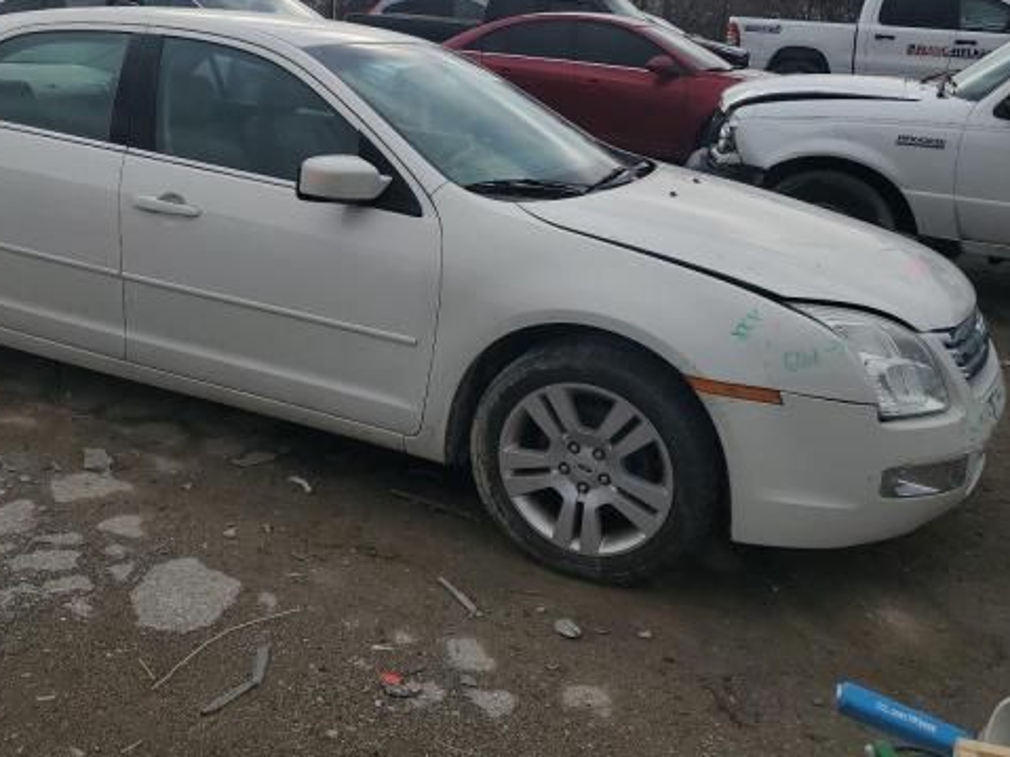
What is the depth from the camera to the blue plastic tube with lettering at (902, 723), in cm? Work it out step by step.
Opposite edges: (834, 692), (954, 745)
Physical size across the view: about 19.2 cm
Size in pixels = sqrt((954 - 834)^2 + (745 - 692)^2) = 131 px
Focal length: about 1080 px
Distance from the camera = focal length * physical size / size in pixels = 1080 * 19.2 / 131 = 158.3 cm
